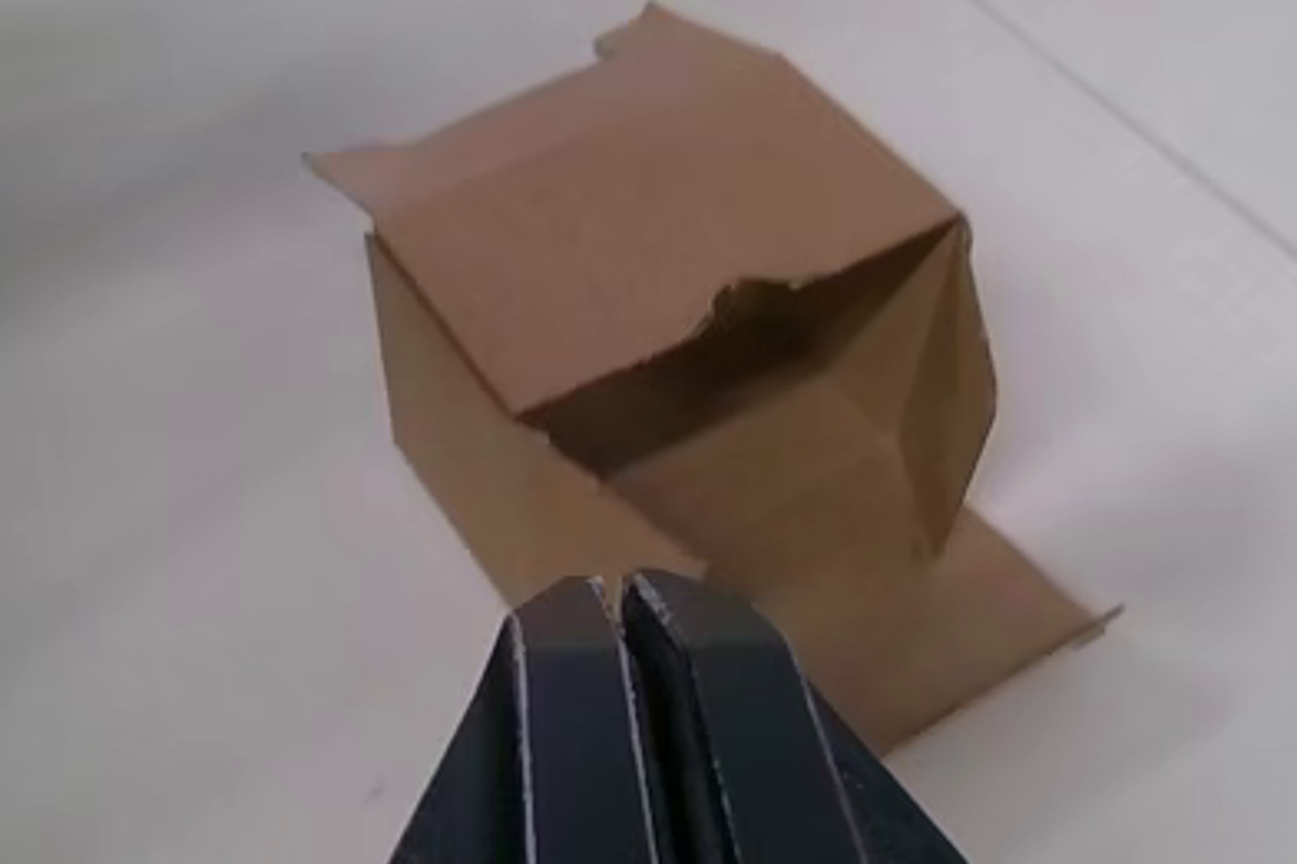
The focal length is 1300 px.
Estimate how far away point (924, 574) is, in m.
0.263
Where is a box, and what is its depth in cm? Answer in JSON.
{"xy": [679, 332], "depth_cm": 22.8}
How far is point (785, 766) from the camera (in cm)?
6.9
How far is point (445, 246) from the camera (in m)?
0.245
